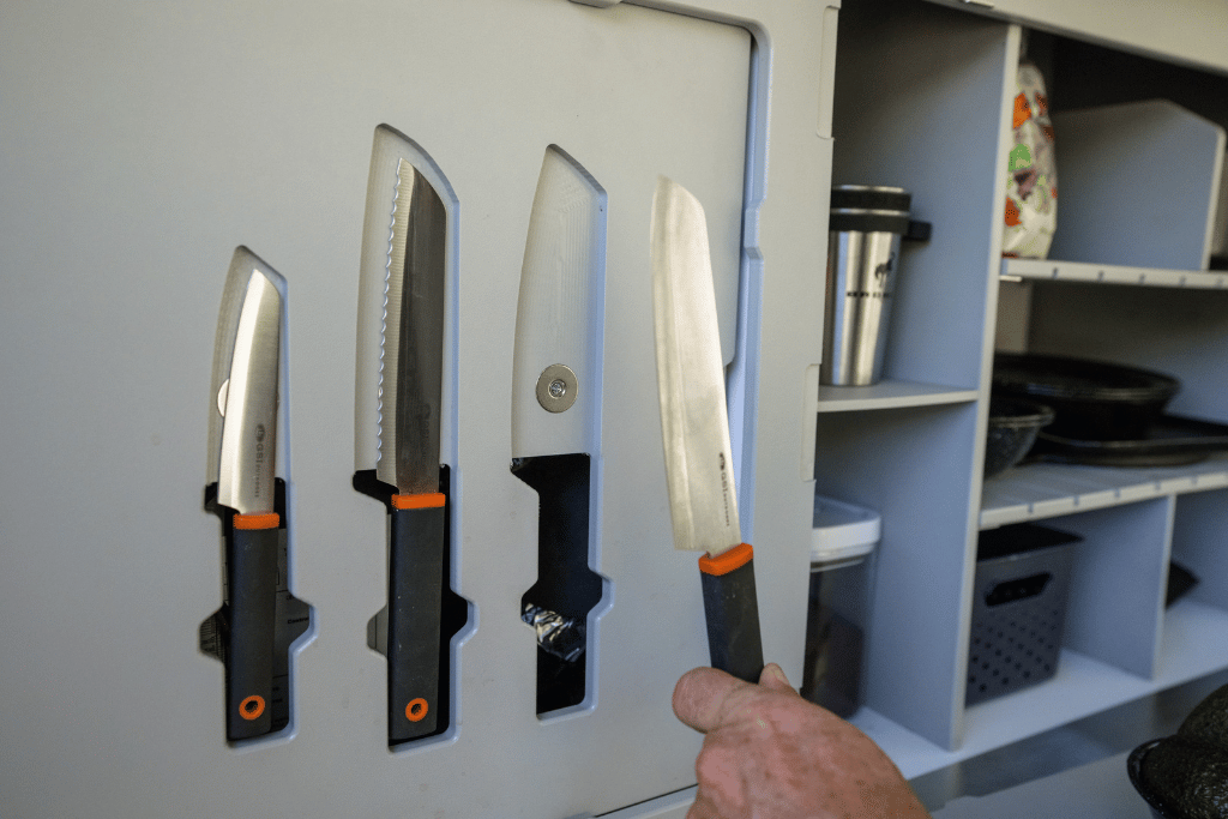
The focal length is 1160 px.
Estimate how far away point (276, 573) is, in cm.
62.8
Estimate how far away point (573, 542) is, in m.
0.713
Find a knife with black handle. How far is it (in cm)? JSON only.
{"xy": [413, 451], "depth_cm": 64.4}
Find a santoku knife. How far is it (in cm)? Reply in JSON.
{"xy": [699, 427], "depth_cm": 63.0}
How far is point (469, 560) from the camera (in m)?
0.667
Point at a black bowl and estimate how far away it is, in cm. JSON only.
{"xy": [1087, 395], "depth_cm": 101.5}
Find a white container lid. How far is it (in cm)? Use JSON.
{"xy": [842, 531], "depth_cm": 87.4}
